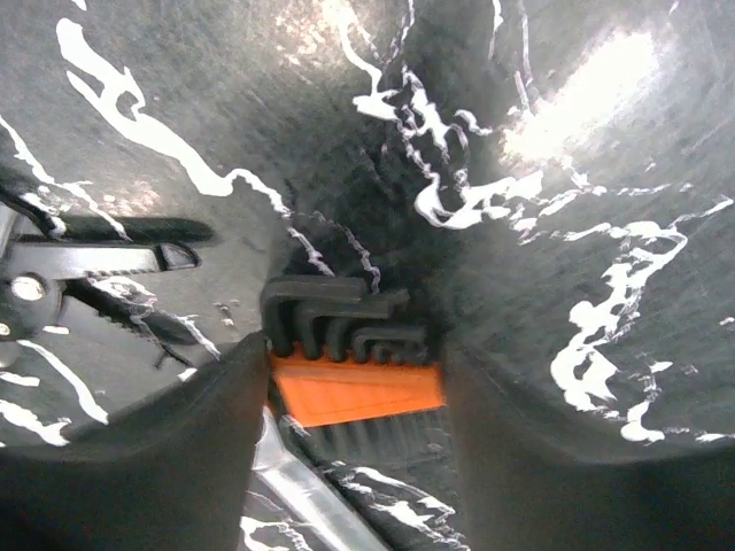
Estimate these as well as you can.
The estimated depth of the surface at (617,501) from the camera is 49 mm.
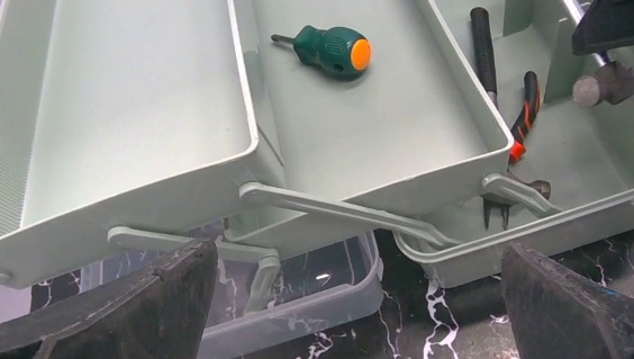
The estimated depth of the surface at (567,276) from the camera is 104 mm.
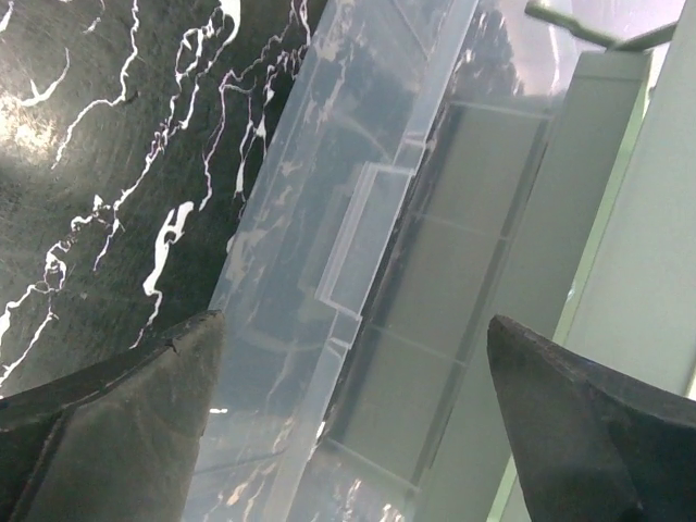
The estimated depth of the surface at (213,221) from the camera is 263 mm.
